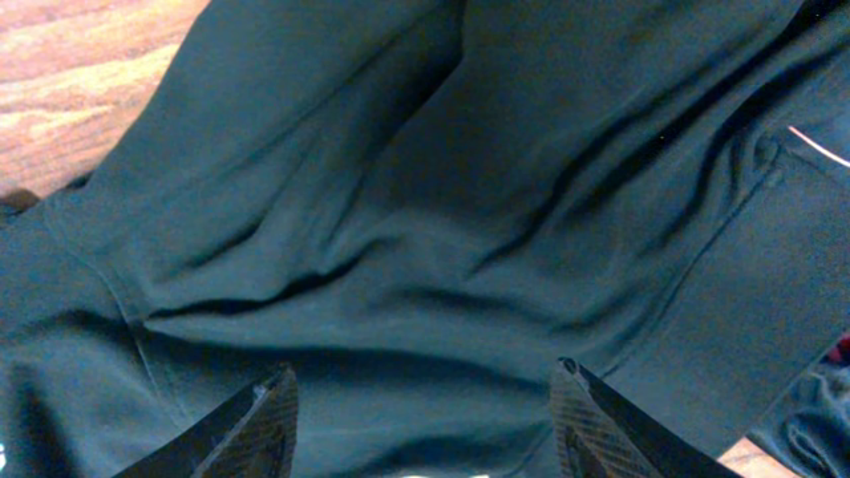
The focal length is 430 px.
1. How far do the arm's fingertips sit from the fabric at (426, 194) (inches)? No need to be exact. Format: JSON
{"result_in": 5}
